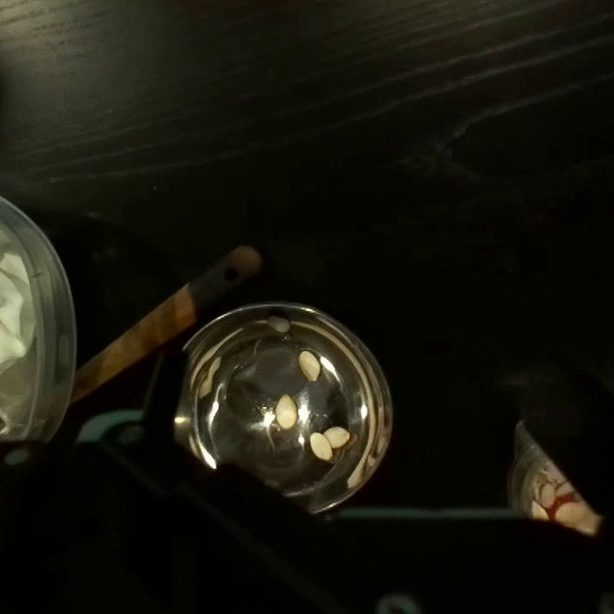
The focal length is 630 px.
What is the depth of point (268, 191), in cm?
36.1
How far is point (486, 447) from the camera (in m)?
0.389
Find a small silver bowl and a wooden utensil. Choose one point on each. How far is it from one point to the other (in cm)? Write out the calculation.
Small silver bowl: pixel (285, 395), depth: about 36.1 cm
Wooden utensil: pixel (175, 316), depth: about 37.7 cm
Difference in the image plane: about 7.9 cm
Depth difference = 37.7 - 36.1 = 1.6 cm
Straight-line distance = sqrt(difference in the image plane^2 + depth difference^2) = sqrt(7.9^2 + 1.6^2) = 8.1 cm
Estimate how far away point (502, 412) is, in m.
0.382
